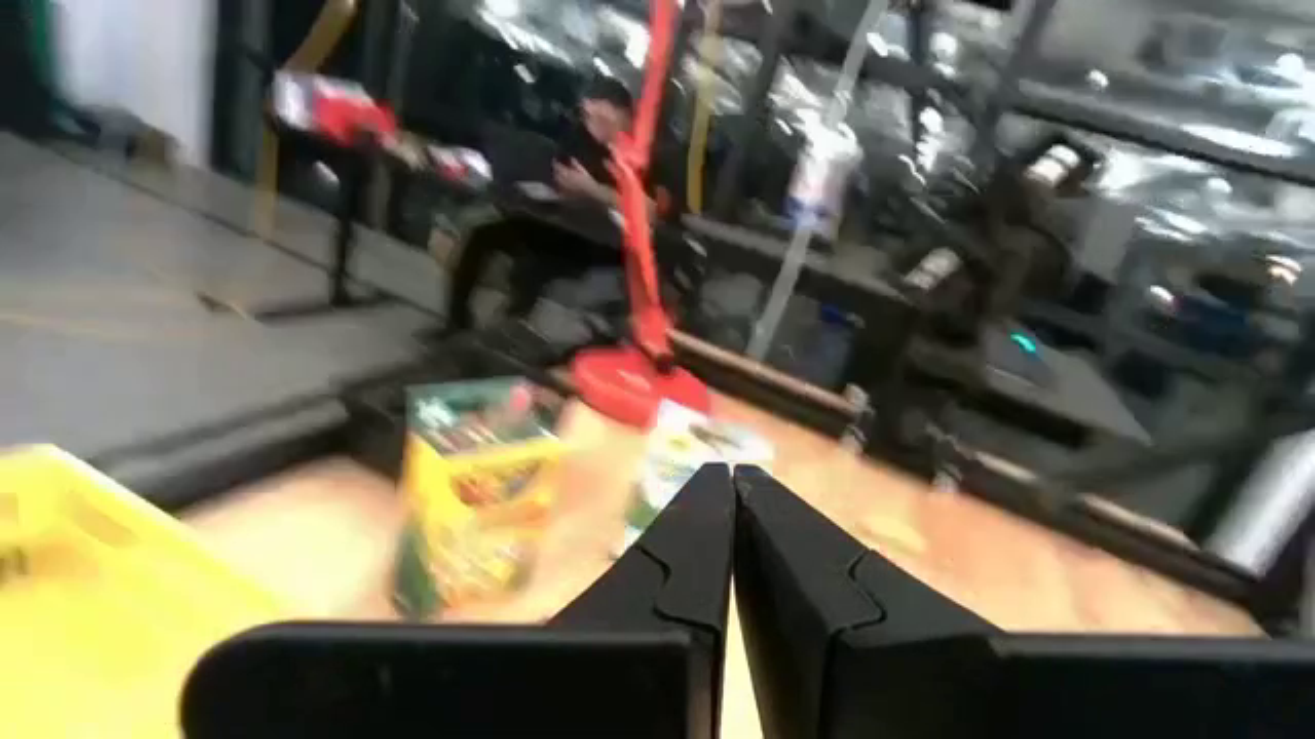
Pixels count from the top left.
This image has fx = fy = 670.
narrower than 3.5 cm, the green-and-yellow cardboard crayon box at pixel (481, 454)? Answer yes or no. No
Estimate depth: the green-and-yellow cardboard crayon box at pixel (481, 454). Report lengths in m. 0.314 m
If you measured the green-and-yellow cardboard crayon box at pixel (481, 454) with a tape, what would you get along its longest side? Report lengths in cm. 11.6 cm
